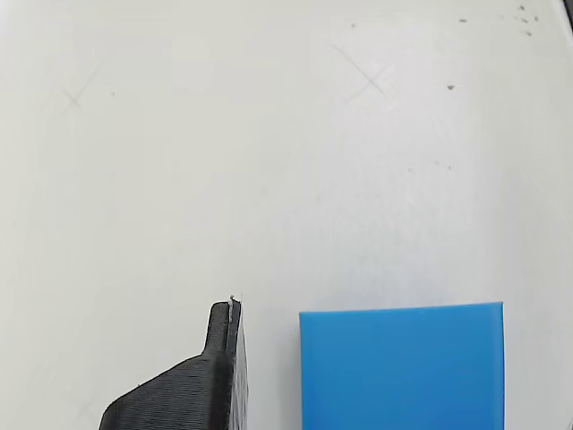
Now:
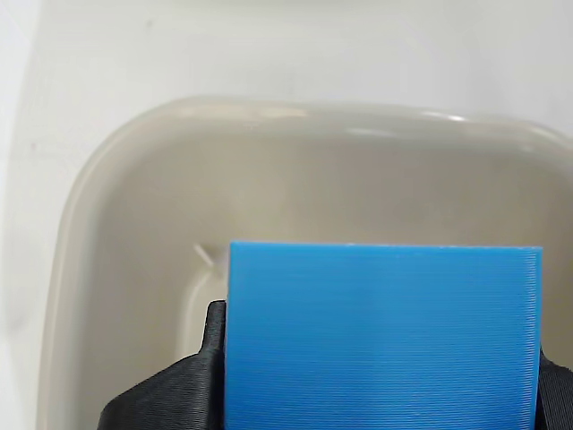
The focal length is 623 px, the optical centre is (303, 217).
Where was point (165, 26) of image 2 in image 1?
out of view
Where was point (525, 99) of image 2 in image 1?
out of view
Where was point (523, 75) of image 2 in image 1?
out of view
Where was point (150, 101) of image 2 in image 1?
out of view
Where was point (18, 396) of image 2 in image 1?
out of view
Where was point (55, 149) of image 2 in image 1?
out of view
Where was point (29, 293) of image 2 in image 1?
out of view
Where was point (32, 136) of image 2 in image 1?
out of view
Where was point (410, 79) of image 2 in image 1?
out of view
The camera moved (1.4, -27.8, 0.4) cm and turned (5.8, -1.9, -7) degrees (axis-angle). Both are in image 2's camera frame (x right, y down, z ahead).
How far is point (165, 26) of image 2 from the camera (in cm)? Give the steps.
In image 1: out of view, so can't triangulate
Depth by eye ≈ 31.1 cm
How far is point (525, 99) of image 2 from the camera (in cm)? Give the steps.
In image 1: out of view, so can't triangulate
Depth by eye ≈ 29.6 cm
